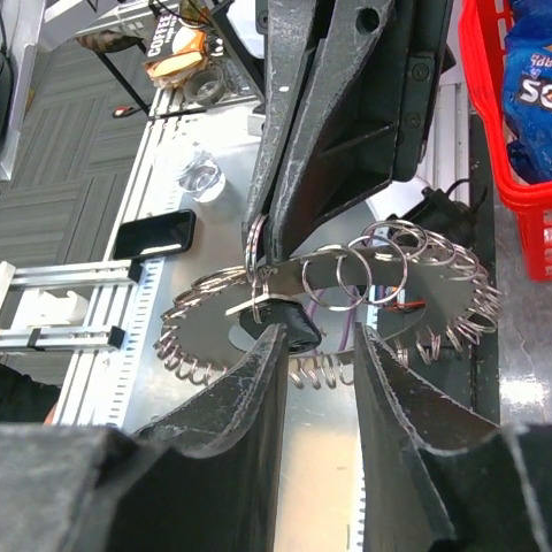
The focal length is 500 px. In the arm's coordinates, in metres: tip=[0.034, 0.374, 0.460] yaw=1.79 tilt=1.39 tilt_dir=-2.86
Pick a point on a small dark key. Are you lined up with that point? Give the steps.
Small dark key: pixel (283, 311)
Spot straight below the gripper: (448, 482)
Offset right in the picture: about -0.014 m
Offset up in the picture: about 0.013 m
Picture right, in the arm's axes = (cos(yaw), sin(yaw)) = (cos(1.79), sin(1.79)) = (-0.217, 0.976)
Picture up, in the arm's axes = (-sin(yaw), cos(yaw)) = (-0.976, -0.217)
Move = offset right * picture right + offset up * picture up = -0.014 * (-0.217, 0.976) + 0.013 * (-0.976, -0.217) = (-0.010, -0.016) m
Goal = tip + move = (0.034, 0.374) + (-0.010, -0.016) = (0.024, 0.358) m
Distance to move = sqrt((-0.010)^2 + (-0.016)^2) = 0.019 m
Lined up (within 0.02 m)? 0.019 < 0.02, so yes
